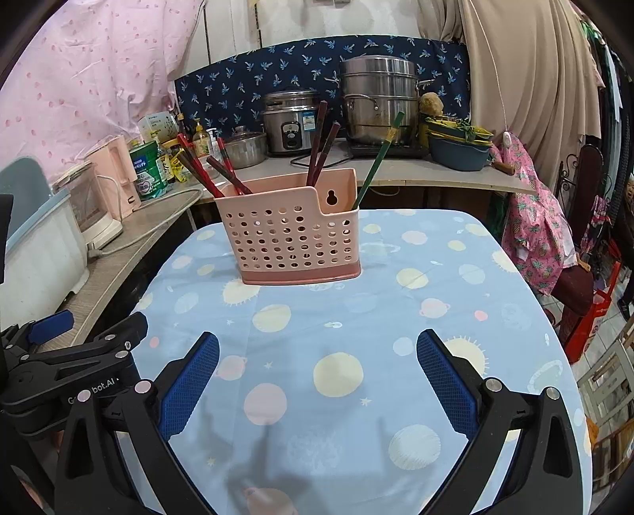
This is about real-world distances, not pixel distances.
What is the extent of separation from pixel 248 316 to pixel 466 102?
3.872 ft

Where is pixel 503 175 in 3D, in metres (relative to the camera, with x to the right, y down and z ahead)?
(0.659, -0.325, 0.646)

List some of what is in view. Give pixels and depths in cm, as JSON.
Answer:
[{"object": "blue planet-print tablecloth", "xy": [357, 317], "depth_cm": 29.8}, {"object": "perforated pink plastic holder", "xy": [295, 238], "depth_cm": 31.7}]

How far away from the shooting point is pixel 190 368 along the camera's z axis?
0.260 feet

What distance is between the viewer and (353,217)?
0.999 feet

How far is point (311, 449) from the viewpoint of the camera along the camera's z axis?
0.589 ft

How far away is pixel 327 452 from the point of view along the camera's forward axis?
176mm

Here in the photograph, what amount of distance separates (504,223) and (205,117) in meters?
1.44

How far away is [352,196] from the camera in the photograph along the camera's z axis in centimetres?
33.0

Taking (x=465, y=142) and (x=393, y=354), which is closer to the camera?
(x=393, y=354)

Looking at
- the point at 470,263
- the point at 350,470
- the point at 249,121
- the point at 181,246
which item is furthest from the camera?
the point at 249,121

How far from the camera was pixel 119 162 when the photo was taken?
0.48m

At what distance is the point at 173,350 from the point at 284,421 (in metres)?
0.18

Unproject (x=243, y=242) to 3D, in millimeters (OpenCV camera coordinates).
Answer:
(-104, -33, 330)

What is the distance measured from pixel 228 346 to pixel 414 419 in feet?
0.75

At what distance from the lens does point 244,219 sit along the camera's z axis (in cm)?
30.4

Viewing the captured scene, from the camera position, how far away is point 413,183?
587 millimetres

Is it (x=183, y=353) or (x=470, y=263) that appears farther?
(x=470, y=263)
